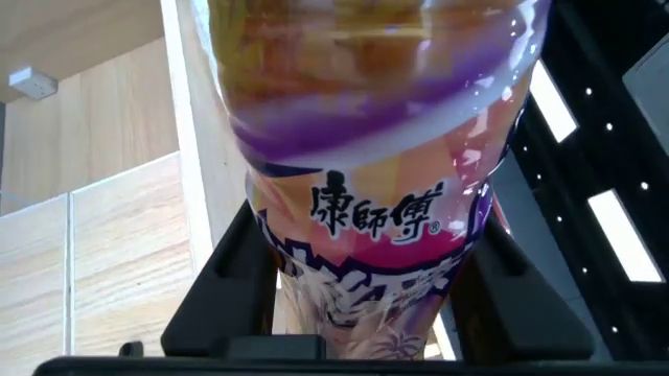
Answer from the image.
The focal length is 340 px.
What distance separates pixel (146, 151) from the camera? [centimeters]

about 107.2 centimeters

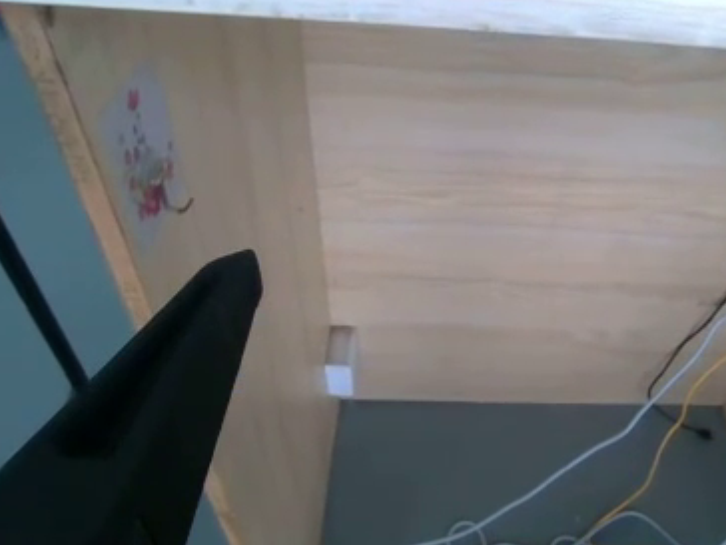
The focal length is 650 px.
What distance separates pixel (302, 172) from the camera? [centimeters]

about 81.6 centimeters

